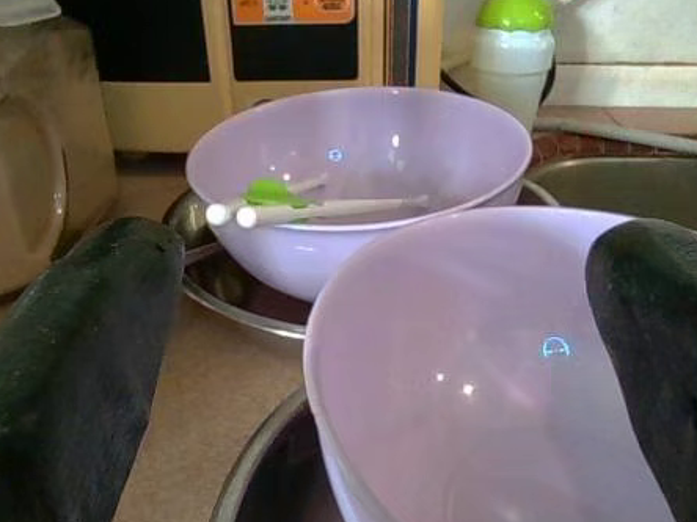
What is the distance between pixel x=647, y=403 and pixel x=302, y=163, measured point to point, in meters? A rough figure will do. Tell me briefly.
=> The Euclidean distance from pixel x=647, y=403 to pixel x=302, y=163 measures 0.24 m.
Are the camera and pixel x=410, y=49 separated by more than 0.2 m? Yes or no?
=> Yes
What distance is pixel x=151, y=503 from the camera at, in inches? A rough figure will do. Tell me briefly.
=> Relative to the camera, pixel x=151, y=503 sits at a depth of 8 in.
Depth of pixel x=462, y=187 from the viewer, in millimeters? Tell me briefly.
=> In camera coordinates, pixel x=462, y=187 has a depth of 291 mm.
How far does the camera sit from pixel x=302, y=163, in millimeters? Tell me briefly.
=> The range from the camera to pixel x=302, y=163 is 303 mm.
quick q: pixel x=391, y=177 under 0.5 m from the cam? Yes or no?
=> Yes
